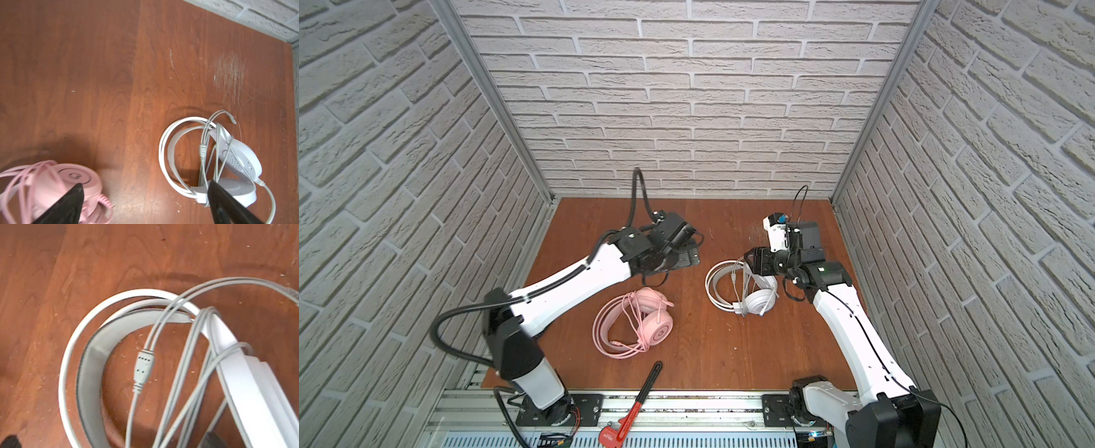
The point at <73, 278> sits 37 cm from the camera.
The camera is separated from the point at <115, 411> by 33 cm.
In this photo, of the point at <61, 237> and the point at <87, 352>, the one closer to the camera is the point at <87, 352>.
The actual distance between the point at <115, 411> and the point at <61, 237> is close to 22 cm.
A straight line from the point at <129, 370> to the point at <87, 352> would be 5 cm long.
